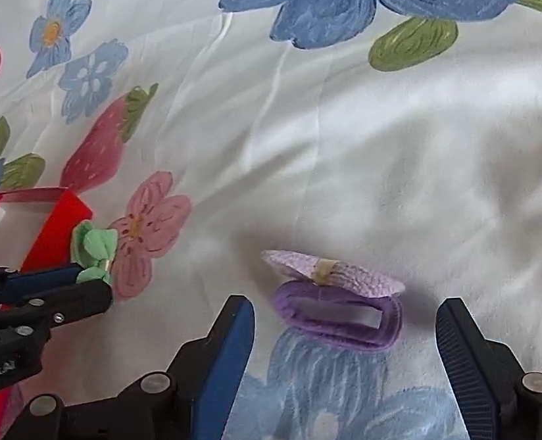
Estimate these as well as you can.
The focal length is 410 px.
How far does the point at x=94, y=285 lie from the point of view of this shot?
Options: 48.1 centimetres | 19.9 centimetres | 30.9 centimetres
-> 19.9 centimetres
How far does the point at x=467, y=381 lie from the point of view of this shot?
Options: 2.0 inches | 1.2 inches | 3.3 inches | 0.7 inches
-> 3.3 inches
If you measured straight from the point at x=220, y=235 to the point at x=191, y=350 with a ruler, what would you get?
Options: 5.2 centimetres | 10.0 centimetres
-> 10.0 centimetres
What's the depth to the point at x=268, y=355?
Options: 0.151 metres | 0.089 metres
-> 0.151 metres
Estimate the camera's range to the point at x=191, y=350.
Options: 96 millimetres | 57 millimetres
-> 96 millimetres
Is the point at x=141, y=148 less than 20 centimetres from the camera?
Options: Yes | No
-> No
